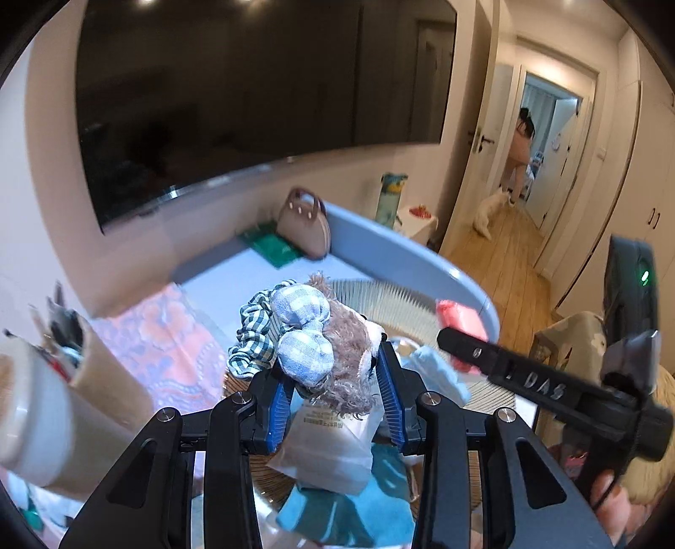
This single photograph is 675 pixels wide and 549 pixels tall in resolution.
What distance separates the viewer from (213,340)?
287mm

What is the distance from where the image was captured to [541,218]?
2645 mm

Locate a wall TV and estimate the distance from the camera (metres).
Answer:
(252,97), 0.246 metres

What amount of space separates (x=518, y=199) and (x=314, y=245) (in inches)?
174.11

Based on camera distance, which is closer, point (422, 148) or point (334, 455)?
point (334, 455)

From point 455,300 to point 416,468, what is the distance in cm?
23.6

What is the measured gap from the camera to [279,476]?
144 millimetres

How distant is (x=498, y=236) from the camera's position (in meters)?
2.48

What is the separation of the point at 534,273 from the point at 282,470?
110.48 inches

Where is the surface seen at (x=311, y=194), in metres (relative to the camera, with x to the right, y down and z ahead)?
(-0.038, -0.140, 0.397)

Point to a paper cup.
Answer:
[41,401]

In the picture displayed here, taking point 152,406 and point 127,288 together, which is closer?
point 152,406

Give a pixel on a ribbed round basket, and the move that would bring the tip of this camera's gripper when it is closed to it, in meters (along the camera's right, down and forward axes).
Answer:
(392,292), offset (0.075, -0.022, 0.202)

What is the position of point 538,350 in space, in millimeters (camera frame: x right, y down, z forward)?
(1131, 382, 1076)

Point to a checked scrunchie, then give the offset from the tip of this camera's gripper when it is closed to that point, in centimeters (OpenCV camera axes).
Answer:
(252,338), offset (-4.1, -0.6, -0.6)

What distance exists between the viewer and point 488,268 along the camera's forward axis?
1996 millimetres

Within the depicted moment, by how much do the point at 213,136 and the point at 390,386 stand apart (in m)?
0.30

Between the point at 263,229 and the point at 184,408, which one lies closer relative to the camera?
the point at 184,408

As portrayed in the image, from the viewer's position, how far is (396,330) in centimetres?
33.5

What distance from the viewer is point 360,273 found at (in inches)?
16.99

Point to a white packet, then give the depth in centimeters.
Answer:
(333, 448), 14.8 centimeters

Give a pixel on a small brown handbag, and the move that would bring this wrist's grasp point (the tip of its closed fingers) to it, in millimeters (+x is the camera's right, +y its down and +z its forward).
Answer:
(303, 224), offset (-52, -130, 290)

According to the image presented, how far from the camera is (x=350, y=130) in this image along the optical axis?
0.41 meters
